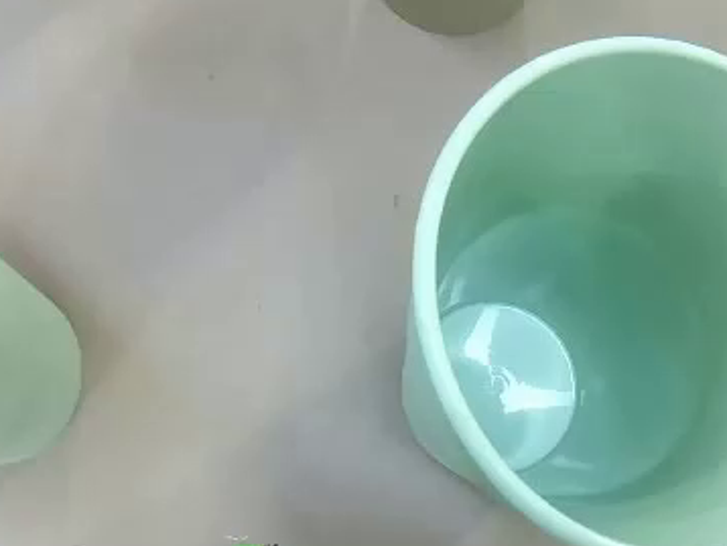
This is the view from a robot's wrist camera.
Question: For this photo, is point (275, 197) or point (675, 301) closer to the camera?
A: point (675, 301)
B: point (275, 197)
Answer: A: point (675, 301)

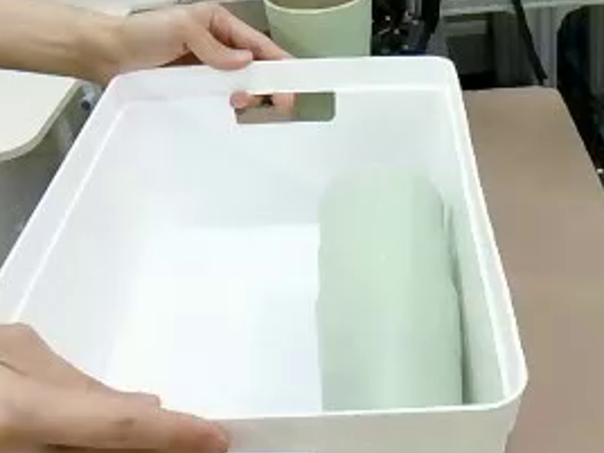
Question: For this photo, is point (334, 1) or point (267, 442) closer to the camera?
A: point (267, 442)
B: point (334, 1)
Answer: A: point (267, 442)

